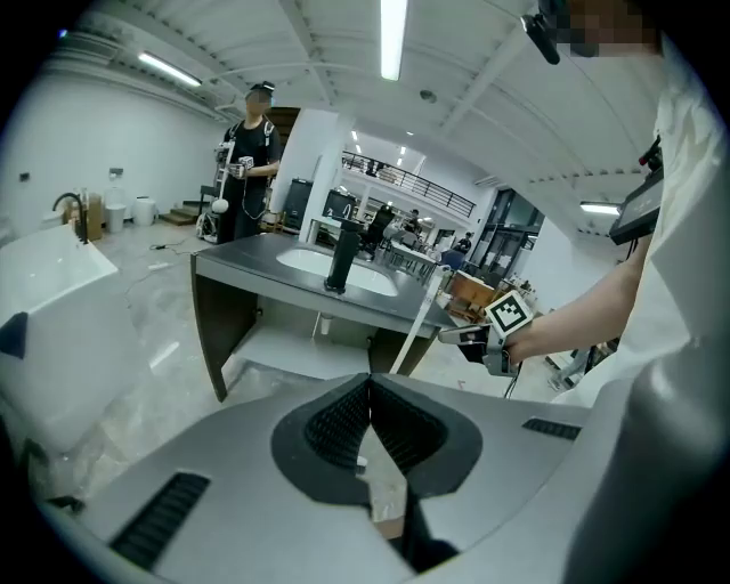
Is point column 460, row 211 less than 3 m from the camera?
no
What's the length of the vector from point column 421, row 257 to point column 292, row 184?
2.6 m
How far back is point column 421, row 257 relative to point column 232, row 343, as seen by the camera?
2.0 m
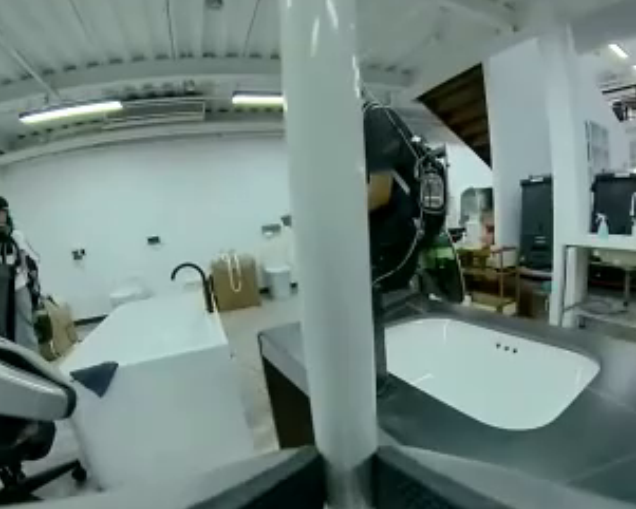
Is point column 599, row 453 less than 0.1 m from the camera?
no
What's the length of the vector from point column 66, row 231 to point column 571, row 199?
5.5 m
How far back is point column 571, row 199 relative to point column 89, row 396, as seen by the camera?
1.0 m
